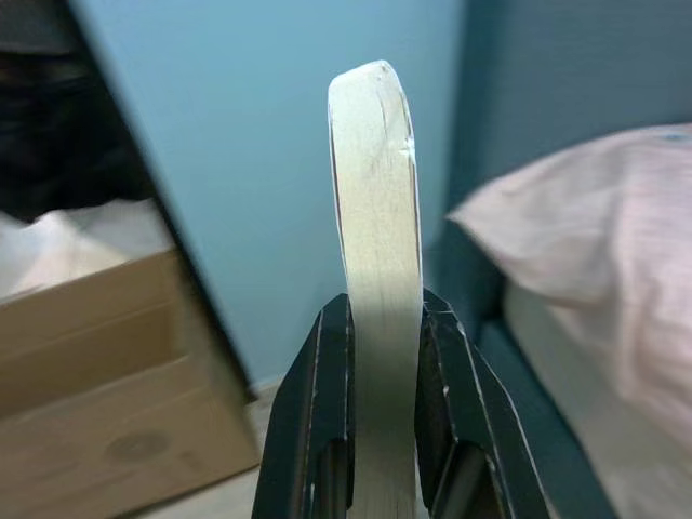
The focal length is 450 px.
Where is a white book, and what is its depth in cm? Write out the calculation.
Location: (373, 151)
Opposite edges: (348, 292), (422, 288)
Size in pixels = √((422 − 348)² + (292 − 288)²) = 74 px
Physical size ≈ 1.4 cm
Distance = focal length × physical size / size in pixels = 450 × 1.4 / 74 = 8.5 cm
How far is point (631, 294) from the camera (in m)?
0.419
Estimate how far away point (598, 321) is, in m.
0.450
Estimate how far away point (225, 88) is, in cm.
48.6
